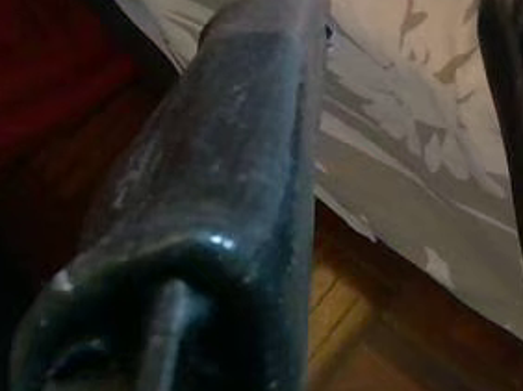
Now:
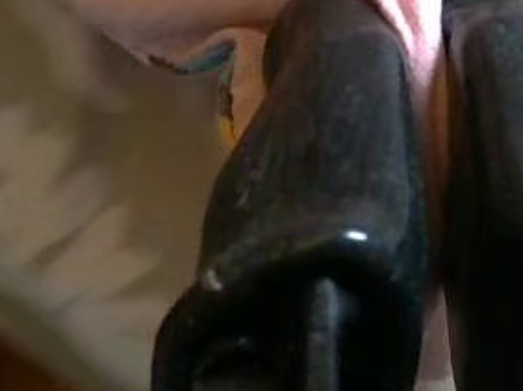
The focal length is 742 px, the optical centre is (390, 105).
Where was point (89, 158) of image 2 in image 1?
hidden
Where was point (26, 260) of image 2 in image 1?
[424, 75]
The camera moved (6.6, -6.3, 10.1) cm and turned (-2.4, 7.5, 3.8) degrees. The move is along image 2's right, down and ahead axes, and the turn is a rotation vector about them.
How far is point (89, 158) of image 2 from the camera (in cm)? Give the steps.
In image 1: hidden, so can't triangulate
Estimated depth ≈ 16.6 cm
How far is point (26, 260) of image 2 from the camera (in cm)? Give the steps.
In image 1: (424, 75)
Lens distortion: small
With the camera's turn undone = (424, 75) rotated by (2.4, -7.5, -3.8) degrees = (324, 45)
Disparity in x = 324 − 26 = 298 px
Pixels from centre = 324 − 390 = -66 px
Depth = (focal length × move right − pixels from centre × move ahead) ÷ disparity = (742 × 6.6 − (-66) × 10.1) ÷ 298 = (4897.2 − (-666.6)) ÷ 298 = 5563.8 ÷ 298 = 18.7 cm
